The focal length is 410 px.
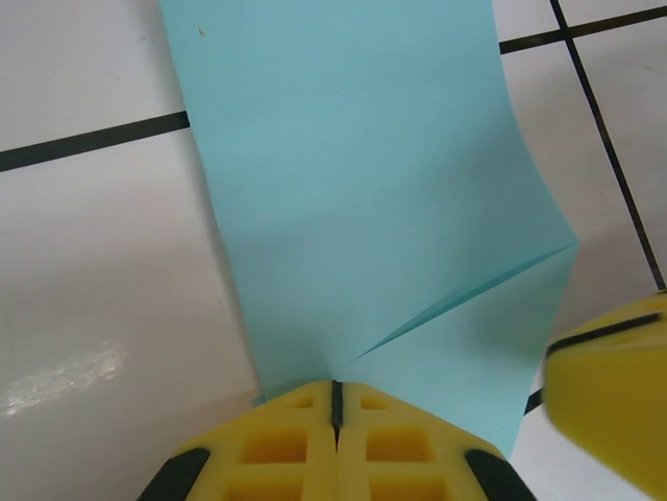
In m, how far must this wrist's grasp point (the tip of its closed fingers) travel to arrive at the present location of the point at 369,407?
0.015

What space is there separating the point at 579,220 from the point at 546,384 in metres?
0.070

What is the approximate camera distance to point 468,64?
12.2 cm

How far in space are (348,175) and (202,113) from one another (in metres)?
0.038

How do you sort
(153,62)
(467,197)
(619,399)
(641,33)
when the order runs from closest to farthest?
1. (619,399)
2. (153,62)
3. (467,197)
4. (641,33)

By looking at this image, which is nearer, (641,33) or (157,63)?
(157,63)

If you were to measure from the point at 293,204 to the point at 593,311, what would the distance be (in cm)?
10.0

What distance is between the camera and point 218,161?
0.095m

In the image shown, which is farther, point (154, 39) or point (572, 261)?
point (572, 261)

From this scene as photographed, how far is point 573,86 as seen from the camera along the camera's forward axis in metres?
0.136

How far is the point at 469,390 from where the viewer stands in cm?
10.9

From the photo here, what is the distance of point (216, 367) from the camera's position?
90 millimetres

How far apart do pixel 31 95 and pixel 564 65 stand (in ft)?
0.497

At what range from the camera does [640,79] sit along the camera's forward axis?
14.8cm

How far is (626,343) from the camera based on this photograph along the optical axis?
72mm

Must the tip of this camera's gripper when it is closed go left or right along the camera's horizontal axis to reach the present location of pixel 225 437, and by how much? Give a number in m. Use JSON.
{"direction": "left", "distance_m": 0.019}

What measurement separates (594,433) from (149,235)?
0.095 meters

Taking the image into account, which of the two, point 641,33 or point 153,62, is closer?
point 153,62

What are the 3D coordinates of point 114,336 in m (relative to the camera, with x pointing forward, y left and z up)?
(0.084, 0.045, -0.017)

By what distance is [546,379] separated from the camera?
0.083 meters

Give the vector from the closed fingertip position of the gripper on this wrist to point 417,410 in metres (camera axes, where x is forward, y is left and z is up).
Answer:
(-0.017, -0.015, 0.005)

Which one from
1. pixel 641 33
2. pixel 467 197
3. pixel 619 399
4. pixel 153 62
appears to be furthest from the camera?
pixel 641 33

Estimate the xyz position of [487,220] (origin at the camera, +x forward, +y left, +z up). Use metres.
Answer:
(0.118, -0.045, 0.009)

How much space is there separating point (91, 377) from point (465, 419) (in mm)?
89

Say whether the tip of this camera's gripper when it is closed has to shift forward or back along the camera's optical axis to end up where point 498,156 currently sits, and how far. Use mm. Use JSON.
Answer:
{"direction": "forward", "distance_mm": 28}

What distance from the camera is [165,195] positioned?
0.296 ft

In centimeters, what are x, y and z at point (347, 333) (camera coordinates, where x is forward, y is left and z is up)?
(10.0, -0.4, -1.9)
